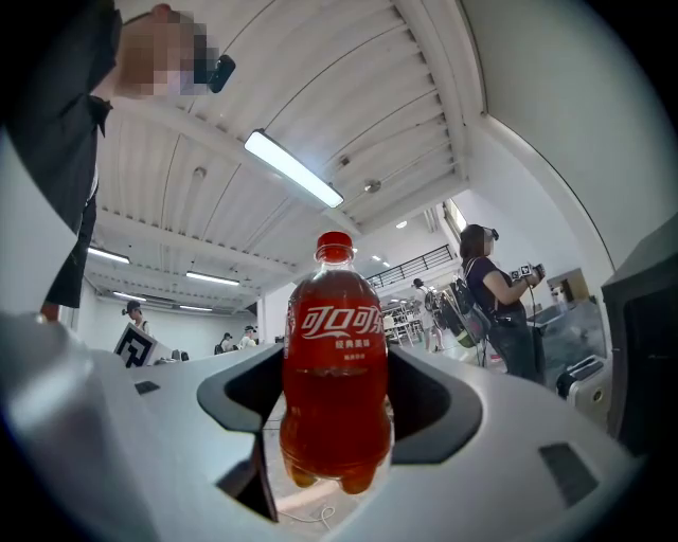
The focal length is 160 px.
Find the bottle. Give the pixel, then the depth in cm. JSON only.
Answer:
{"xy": [336, 381], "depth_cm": 8.0}

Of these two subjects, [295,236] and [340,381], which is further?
[295,236]

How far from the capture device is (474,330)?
29.48 inches

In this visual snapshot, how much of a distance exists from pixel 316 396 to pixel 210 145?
6.502 feet

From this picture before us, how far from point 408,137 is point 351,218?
149.9 cm

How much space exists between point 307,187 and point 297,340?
1.713 metres

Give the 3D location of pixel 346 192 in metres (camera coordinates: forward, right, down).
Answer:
(2.125, 0.104, -1.057)

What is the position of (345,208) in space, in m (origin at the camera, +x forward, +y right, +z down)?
(2.410, 0.099, -0.927)

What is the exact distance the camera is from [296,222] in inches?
98.35

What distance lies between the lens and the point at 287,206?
2.162 meters

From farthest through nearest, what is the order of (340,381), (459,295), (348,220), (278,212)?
(348,220), (278,212), (459,295), (340,381)

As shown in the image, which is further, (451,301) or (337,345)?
(451,301)

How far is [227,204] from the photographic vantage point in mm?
1840

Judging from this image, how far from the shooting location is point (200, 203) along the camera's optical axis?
1670mm

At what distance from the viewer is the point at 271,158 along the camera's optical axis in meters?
1.160

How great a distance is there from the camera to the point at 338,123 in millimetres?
1258

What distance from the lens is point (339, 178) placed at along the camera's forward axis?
6.185 feet

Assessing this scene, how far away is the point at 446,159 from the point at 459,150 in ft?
0.996
